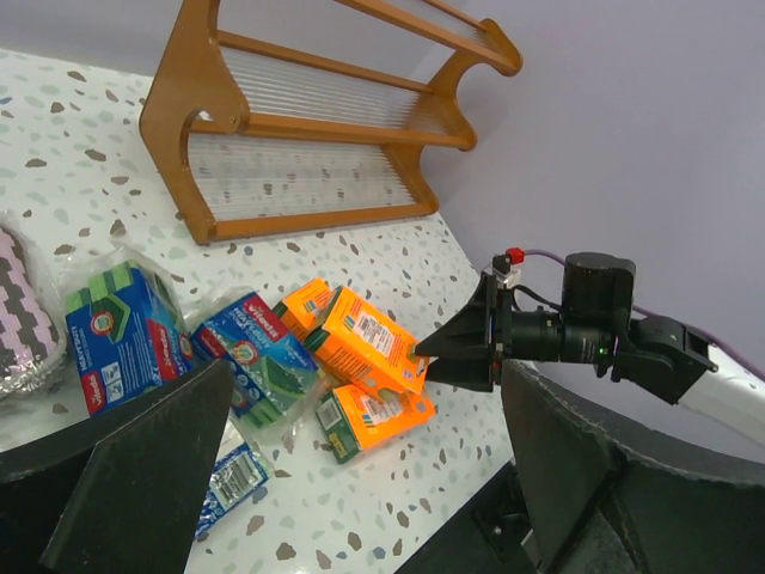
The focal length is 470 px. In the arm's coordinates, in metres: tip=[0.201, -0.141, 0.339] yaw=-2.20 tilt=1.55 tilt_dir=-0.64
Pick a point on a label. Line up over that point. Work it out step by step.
Label: at (367, 328)
Where the gripper would land: (120, 550)
Error right in the image ≈ 0.155 m
Error up in the image ≈ 0.218 m
Image right, in the arm's axes = (cos(yaw), sin(yaw)) = (cos(-2.20), sin(-2.20)) = (-0.589, -0.808)
Image up, in the arm's axes = (-sin(yaw), cos(yaw)) = (0.808, -0.589)
Move = error right × image right + error up × image up = 0.155 × (-0.589, -0.808) + 0.218 × (0.808, -0.589) = (0.085, -0.254) m
Goal = tip + move = (0.201, -0.141) + (0.085, -0.254) = (0.286, -0.395) m
Length of the move = √(0.085² + (-0.254)²) = 0.268 m
Lined up to begin with (within 0.02 m)? 0.268 ≥ 0.02, so no
